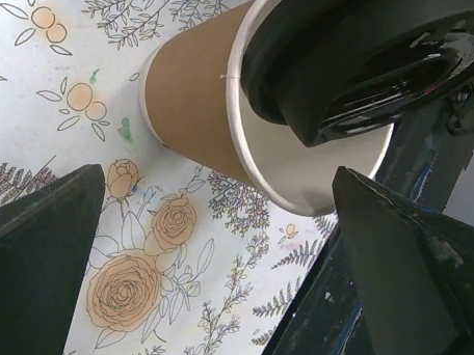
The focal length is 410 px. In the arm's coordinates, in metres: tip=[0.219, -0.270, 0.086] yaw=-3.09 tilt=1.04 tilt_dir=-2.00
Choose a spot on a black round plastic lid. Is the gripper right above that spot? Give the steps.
Black round plastic lid: at (387, 21)
Spot straight below the gripper: (218, 176)
Gap right in the picture ~ -0.004 m
Gap up in the picture ~ 0.042 m
Picture right, in the arm's axes = (cos(yaw), sin(yaw)) = (cos(-3.09), sin(-3.09)) = (-0.999, -0.052)
Picture up, in the arm's axes = (-sin(yaw), cos(yaw)) = (0.052, -0.999)
Move = gap right * picture right + gap up * picture up = -0.004 * (-0.999, -0.052) + 0.042 * (0.052, -0.999) = (0.006, -0.042) m
Goal = tip + move = (0.219, -0.270) + (0.006, -0.042) = (0.225, -0.312) m
Distance to move = sqrt(0.006**2 + (-0.042)**2) = 0.042 m
Lined up (within 0.02 m)? 0.042 >= 0.02, so no
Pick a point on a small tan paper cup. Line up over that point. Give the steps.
Small tan paper cup: at (194, 108)
Spot straight below the gripper: (218, 176)
Gap right in the picture ~ -0.010 m
Gap up in the picture ~ 0.025 m
Picture right, in the arm's axes = (cos(yaw), sin(yaw)) = (cos(-3.09), sin(-3.09)) = (-0.999, -0.052)
Picture up, in the arm's axes = (-sin(yaw), cos(yaw)) = (0.052, -0.999)
Move = gap right * picture right + gap up * picture up = -0.010 * (-0.999, -0.052) + 0.025 * (0.052, -0.999) = (0.011, -0.024) m
Goal = tip + move = (0.219, -0.270) + (0.011, -0.024) = (0.230, -0.294) m
Distance to move = sqrt(0.011**2 + (-0.024)**2) = 0.026 m
Lined up already (within 0.02 m)? 0.026 >= 0.02, so no
